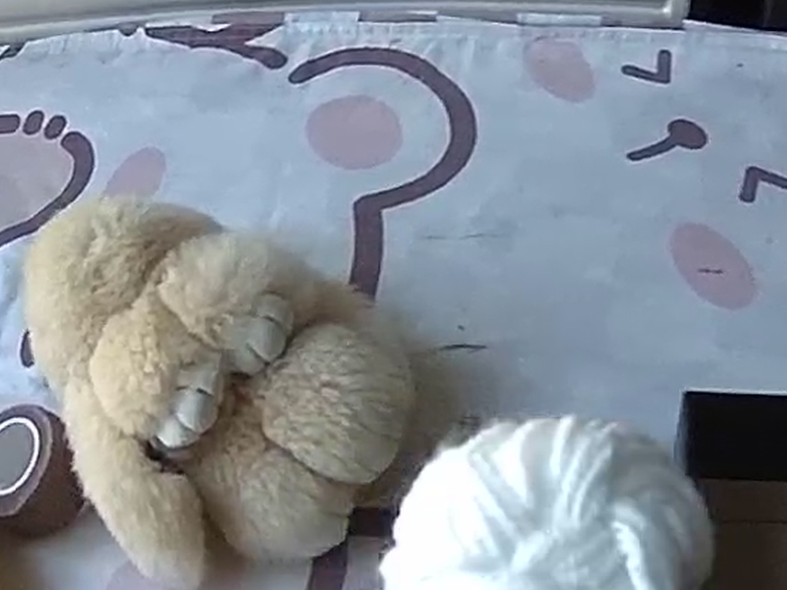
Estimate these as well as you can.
In this image, the depth of the plush toy seen at (227, 387) is roughly 31.7 cm.
The image puts the bear-print cloth at a depth of 43.0 cm.
Straight-line distance, the plush toy seen at (227, 387) to the white yarn ball seen at (542, 566): 21.3 cm.
The plush toy seen at (227, 387) is roughly 10.9 cm across.
